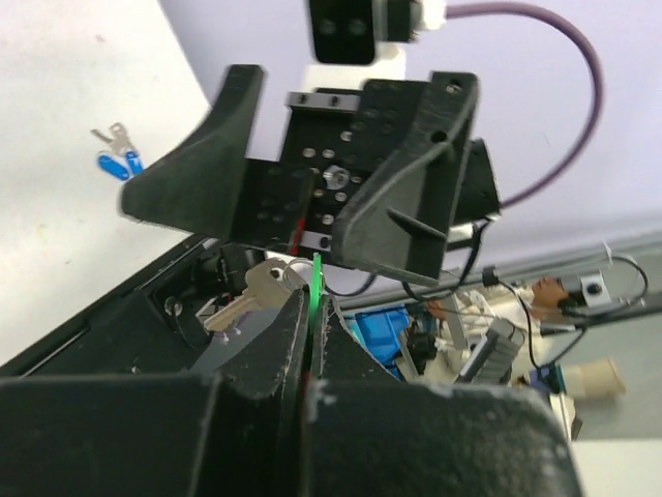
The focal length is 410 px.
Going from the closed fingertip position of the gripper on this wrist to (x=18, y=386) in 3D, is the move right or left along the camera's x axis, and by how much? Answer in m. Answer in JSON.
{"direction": "left", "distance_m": 0.021}

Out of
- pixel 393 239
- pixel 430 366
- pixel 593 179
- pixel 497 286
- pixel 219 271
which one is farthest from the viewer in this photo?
pixel 430 366

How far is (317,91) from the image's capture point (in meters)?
0.237

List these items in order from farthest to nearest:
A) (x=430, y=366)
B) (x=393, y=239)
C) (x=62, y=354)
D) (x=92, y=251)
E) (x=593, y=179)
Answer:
(x=430, y=366), (x=593, y=179), (x=92, y=251), (x=62, y=354), (x=393, y=239)

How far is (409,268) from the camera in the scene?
0.183 meters

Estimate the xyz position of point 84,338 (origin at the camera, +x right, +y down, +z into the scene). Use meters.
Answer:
(-0.290, 0.101, 0.478)

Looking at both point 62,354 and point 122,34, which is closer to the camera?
point 62,354

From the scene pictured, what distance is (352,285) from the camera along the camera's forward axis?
92.8 centimetres

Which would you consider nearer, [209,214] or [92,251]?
[209,214]

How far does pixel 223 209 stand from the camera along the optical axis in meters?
0.219

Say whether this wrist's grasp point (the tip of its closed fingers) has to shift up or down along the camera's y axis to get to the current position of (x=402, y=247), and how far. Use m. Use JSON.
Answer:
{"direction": "up", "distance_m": 0.019}

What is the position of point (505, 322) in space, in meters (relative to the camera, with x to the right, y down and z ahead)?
(0.322, 0.126, 0.738)

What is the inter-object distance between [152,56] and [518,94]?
61.8 cm

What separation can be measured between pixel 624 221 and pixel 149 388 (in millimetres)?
855

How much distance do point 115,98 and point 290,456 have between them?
664mm

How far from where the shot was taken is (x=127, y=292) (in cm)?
54.3

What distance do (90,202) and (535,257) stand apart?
2.441 ft

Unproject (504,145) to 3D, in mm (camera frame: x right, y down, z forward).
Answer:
(310, -190, 714)

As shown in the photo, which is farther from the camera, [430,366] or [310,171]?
[430,366]

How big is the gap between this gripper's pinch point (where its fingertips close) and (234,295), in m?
0.517

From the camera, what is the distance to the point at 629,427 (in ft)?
7.840

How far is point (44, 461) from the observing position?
3.0cm

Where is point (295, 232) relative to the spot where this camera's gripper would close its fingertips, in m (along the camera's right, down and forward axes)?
(-0.013, -0.028, 0.069)

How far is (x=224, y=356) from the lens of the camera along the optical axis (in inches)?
26.30

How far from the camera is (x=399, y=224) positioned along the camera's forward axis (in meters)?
0.165

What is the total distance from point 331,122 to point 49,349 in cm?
41.4

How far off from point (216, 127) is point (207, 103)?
2.118ft
